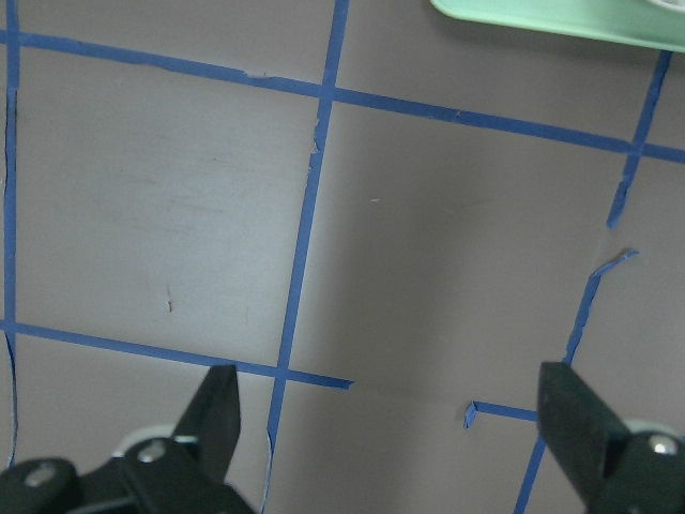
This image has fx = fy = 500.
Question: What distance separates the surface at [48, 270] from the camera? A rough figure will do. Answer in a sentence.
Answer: From the lens, the surface at [48, 270] is about 42 cm away.

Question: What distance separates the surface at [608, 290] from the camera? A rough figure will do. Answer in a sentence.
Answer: From the lens, the surface at [608, 290] is about 41 cm away.

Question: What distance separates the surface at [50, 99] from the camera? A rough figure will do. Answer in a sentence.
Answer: From the lens, the surface at [50, 99] is about 38 cm away.

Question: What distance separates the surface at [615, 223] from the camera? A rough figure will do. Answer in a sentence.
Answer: From the lens, the surface at [615, 223] is about 39 cm away.

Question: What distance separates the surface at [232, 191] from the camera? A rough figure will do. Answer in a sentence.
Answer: From the lens, the surface at [232, 191] is about 39 cm away.

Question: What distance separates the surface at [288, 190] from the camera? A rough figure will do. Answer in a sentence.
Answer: From the lens, the surface at [288, 190] is about 39 cm away.

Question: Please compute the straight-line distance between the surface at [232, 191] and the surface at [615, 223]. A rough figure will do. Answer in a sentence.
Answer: In the real scene, the surface at [232, 191] and the surface at [615, 223] are separated by 30 cm, point to point.

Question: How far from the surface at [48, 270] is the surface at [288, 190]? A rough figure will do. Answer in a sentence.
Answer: The segment joining the surface at [288, 190] and the surface at [48, 270] has a length of 21 cm.

